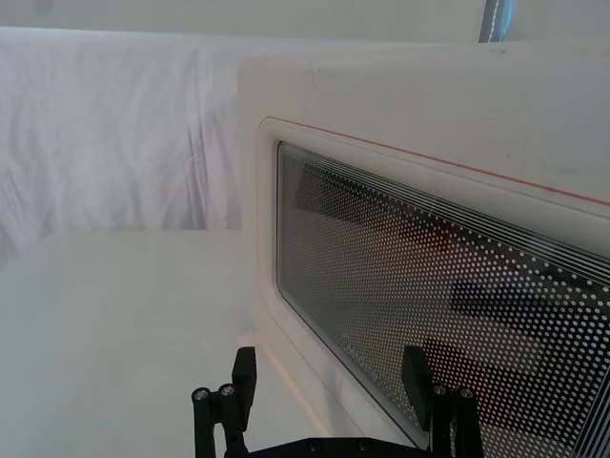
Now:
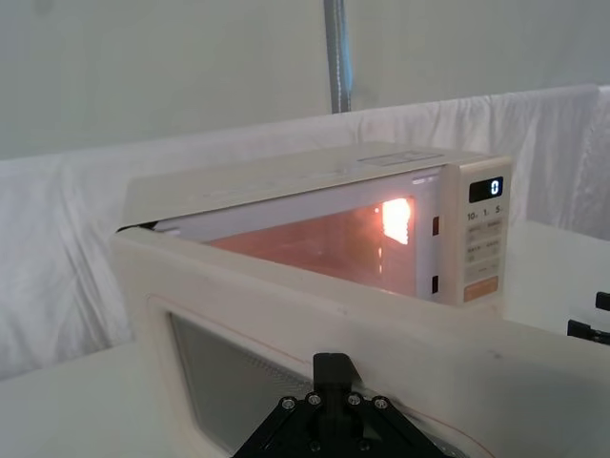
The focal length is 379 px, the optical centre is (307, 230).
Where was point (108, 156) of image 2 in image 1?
[242, 45]
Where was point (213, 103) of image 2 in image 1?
[350, 26]
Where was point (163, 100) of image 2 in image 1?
[302, 15]
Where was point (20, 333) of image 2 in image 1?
[137, 199]
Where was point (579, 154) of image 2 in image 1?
out of view
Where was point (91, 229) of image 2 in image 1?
[213, 115]
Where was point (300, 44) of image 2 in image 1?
out of view
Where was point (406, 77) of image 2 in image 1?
[579, 28]
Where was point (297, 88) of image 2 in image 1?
[444, 22]
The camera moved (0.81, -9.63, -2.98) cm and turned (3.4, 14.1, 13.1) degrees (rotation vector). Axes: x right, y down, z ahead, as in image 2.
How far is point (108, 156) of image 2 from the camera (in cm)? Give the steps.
Same point in image 1: (242, 45)
Lens distortion: small
Without the rotation = (242, 45) rotated by (-3.4, -14.1, -13.1) degrees = (102, 88)
Parallax in y = 88 − 156 = -68 px
Pixels from centre = 88 − 230 = -142 px
Depth = (focal length × move down − pixels from centre × move ahead) / parallax = (379 × (-9.63) − (-142) × (-2.98)) / (-68) = (-3649.77 − 423.16) / (-68) = -4072.93 / (-68) = 59.9 cm
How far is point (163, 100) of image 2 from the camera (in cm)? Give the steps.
Same point in image 1: (302, 15)
Lens distortion: small
Without the rotation = (302, 15) rotated by (-3.4, -14.1, -13.1) degrees = (161, 51)
Parallax in y = 51 − 100 = -49 px
Pixels from centre = 51 − 230 = -179 px
Depth = (focal length × move down − pixels from centre × move ahead) / parallax = (379 × (-9.63) − (-179) × (-2.98)) / (-49) = (-3649.77 − 533.42) / (-49) = -4183.19 / (-49) = 85.4 cm
